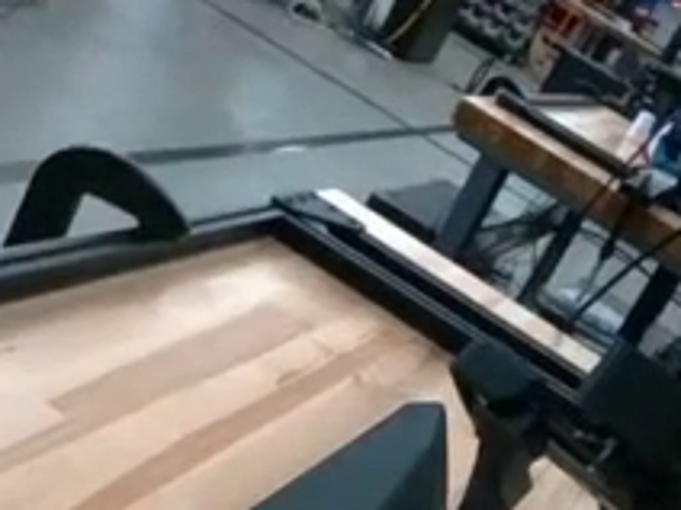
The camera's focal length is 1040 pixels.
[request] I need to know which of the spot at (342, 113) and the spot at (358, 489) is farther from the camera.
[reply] the spot at (342, 113)
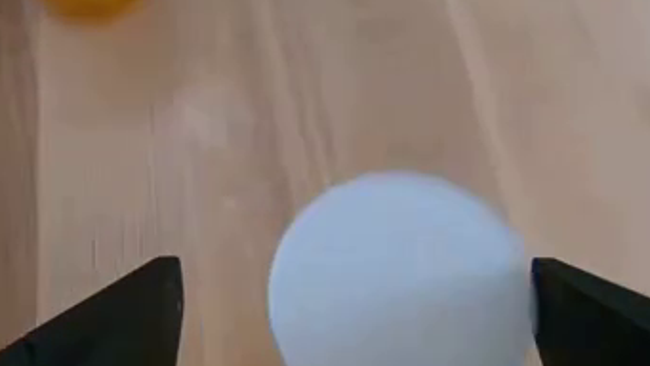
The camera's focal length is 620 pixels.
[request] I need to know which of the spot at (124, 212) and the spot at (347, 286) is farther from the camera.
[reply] the spot at (124, 212)
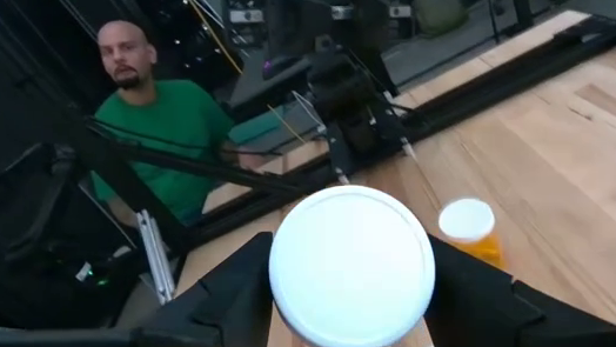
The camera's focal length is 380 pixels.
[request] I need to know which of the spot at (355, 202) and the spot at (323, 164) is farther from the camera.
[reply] the spot at (323, 164)
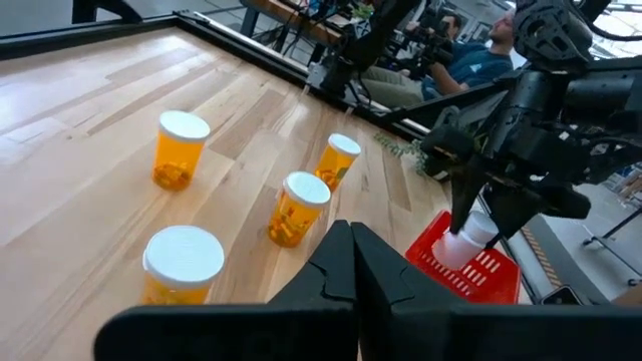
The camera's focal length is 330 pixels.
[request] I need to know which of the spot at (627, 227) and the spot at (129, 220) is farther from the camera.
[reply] the spot at (627, 227)
